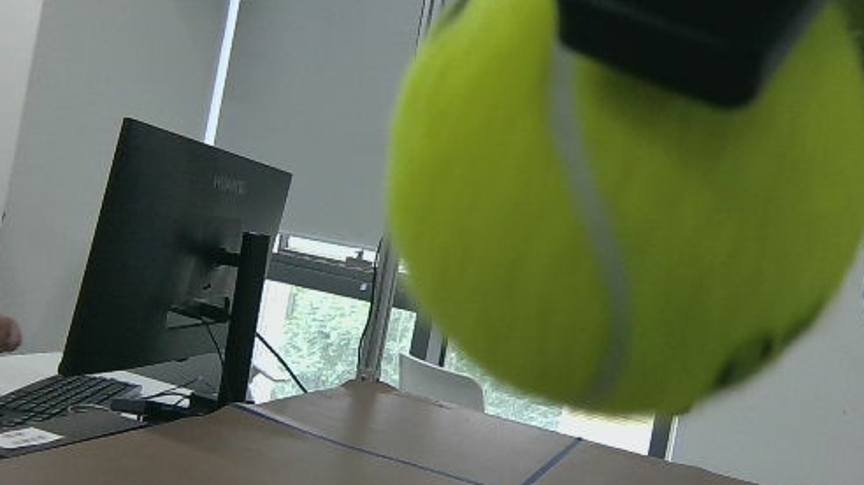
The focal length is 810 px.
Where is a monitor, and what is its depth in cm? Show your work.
Pixel: (188, 224)
Edges: (157, 362), (213, 146)
Size in the image = sqrt((213 - 157)^2 + (362 - 146)^2) = 223 px
Real size ≈ 31.3 cm
Distance from the camera = focal length * real size / size in the image = 810 * 31.3 / 223 = 113.7 cm
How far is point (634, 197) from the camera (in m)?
0.10
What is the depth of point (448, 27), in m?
0.10
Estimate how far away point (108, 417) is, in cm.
105.7
